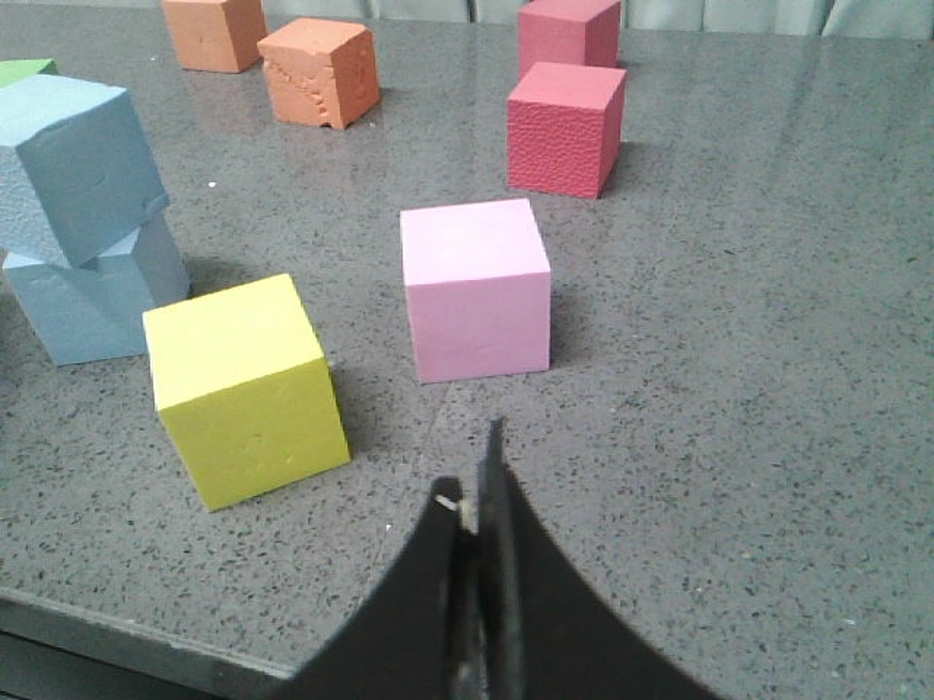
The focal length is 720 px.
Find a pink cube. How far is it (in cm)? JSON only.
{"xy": [475, 263], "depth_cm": 30.9}
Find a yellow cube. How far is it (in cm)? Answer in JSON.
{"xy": [241, 375], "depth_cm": 26.2}
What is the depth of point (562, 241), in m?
0.42
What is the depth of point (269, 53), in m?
0.53
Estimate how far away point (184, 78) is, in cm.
64.8
